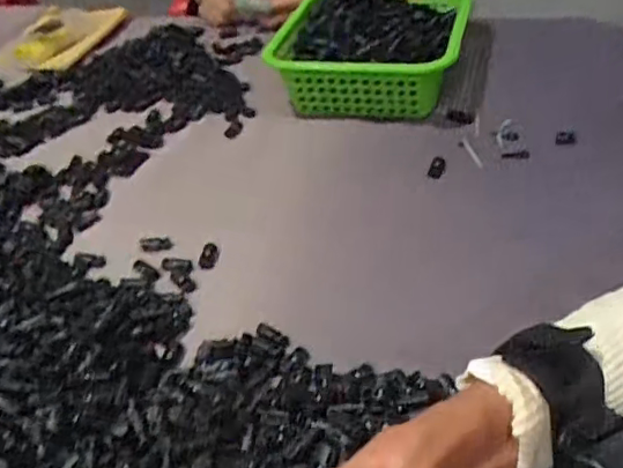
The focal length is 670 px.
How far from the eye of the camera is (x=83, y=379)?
1.576 feet

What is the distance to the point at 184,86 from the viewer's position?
828 mm

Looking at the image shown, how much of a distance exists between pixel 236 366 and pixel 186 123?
40.9cm

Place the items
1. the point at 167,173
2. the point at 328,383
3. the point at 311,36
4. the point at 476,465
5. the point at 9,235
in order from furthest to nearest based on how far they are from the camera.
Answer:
1. the point at 311,36
2. the point at 167,173
3. the point at 9,235
4. the point at 328,383
5. the point at 476,465

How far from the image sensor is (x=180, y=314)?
22.01 inches

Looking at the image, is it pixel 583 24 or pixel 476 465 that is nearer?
pixel 476 465

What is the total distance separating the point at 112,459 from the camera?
16.50 inches

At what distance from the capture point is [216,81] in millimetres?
859

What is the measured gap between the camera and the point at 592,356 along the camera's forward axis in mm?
292

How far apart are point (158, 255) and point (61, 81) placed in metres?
0.44

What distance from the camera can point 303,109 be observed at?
81.8cm

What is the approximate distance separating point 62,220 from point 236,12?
0.47 m

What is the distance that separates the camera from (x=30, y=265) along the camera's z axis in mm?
607

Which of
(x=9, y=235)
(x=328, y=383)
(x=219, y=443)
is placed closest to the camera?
(x=219, y=443)

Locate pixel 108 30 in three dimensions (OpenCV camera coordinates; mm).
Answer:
(-292, -293, 1014)

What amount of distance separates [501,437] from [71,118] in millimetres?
731

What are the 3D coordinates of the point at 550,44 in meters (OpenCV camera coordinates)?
(0.347, -0.274, 0.966)

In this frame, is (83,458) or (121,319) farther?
(121,319)

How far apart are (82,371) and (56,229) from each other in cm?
23.4

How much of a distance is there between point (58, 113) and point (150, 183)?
20.2 centimetres

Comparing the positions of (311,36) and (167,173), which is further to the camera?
(311,36)

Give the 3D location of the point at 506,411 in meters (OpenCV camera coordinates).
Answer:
(0.081, 0.074, 0.269)

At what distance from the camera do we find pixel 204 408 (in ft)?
1.43
